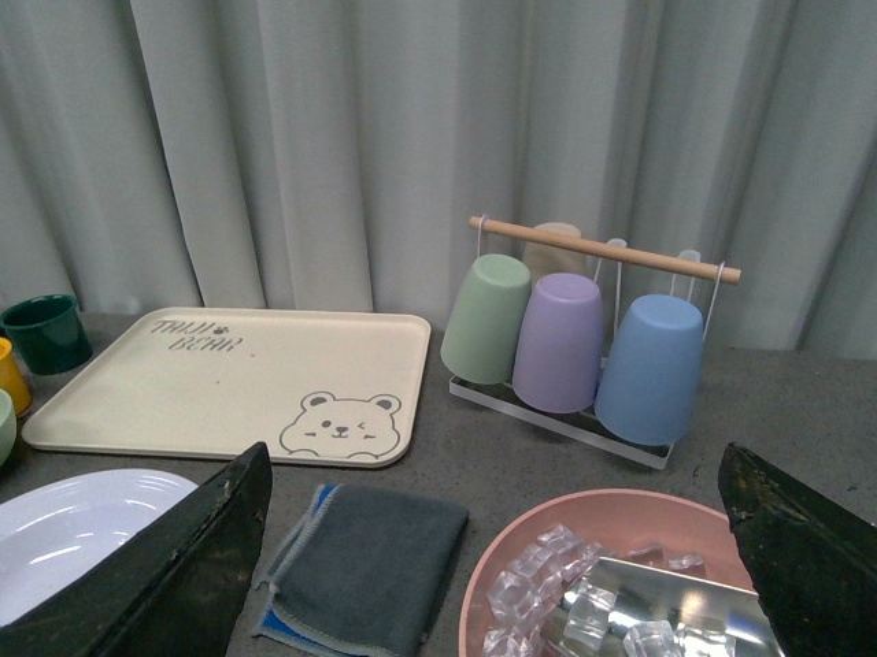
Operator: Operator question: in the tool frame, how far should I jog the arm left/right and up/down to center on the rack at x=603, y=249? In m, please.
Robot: Move 0.144 m right and 0.115 m down.
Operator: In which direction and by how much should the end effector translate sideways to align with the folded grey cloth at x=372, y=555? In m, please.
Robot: It's 0.057 m left.
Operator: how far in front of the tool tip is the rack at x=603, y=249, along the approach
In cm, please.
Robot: Still 40.3 cm.
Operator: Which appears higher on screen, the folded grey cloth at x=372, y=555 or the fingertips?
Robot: The fingertips are higher in the image.
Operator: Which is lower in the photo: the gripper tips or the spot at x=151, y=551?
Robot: The spot at x=151, y=551 is lower in the photo.
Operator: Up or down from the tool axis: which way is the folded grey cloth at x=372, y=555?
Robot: You'd move down.
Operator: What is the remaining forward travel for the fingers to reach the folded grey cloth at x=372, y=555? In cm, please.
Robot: 18.6 cm.
